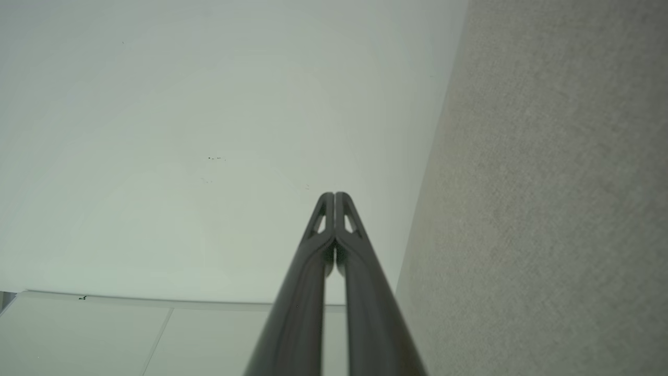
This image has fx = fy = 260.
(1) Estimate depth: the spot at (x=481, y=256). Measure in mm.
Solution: The spot at (x=481, y=256) sits about 224 mm away.
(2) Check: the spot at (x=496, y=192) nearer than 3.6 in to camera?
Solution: no
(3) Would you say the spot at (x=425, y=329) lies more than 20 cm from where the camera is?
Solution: yes
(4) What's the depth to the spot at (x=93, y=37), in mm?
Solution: Approximately 481 mm.
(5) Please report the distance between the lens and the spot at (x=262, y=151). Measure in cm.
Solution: I'd estimate 60.9 cm.
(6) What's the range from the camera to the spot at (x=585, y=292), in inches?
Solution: Looks like 5.2 in.
